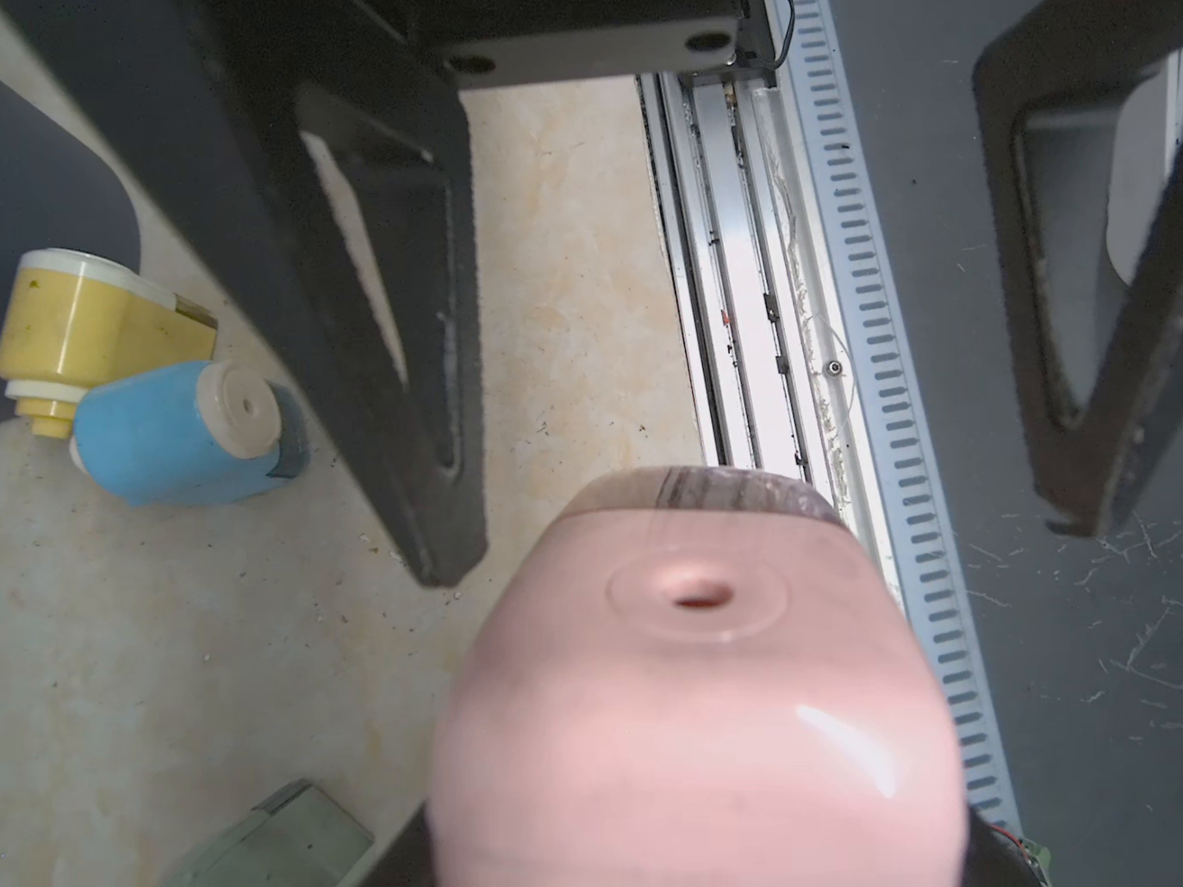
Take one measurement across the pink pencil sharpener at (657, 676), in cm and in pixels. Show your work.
Real size: about 4.9 cm
Edges: (458, 676), (934, 676)
Size in the image = 934 - 458 = 476 px
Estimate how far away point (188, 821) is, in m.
0.291
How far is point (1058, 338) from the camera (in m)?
0.090
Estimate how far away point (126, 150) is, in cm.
5.2
